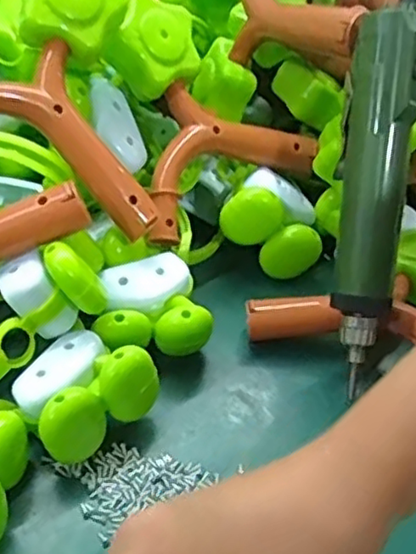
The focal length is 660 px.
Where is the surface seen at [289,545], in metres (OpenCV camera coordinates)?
(0.025, 0.084, 0.197)

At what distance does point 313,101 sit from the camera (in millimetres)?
551

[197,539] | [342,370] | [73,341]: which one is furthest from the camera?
[342,370]

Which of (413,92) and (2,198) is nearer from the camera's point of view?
(413,92)

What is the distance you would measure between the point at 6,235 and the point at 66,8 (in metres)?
0.147

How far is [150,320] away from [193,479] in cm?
11.4

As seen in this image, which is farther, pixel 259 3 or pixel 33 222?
pixel 259 3

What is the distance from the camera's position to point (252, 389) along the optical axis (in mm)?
473

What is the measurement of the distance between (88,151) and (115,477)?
210 mm

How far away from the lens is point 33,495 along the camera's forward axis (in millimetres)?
400

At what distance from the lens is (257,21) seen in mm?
521

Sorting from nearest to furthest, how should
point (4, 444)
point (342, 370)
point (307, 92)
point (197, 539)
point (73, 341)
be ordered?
point (197, 539)
point (4, 444)
point (73, 341)
point (342, 370)
point (307, 92)

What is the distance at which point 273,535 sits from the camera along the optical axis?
19.8cm

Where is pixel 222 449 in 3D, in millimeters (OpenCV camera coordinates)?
(10, 115, 431)

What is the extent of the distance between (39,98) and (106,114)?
0.072 m

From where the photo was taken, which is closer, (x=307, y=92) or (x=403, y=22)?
(x=403, y=22)

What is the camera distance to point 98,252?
0.461m

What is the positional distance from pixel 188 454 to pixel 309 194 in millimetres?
290

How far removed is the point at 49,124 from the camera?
0.436 metres

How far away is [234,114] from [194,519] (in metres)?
0.420

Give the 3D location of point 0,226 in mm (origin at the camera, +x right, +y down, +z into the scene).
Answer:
(-121, -28, 400)

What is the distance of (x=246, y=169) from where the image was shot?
56.2cm

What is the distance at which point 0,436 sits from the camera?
37.6 centimetres
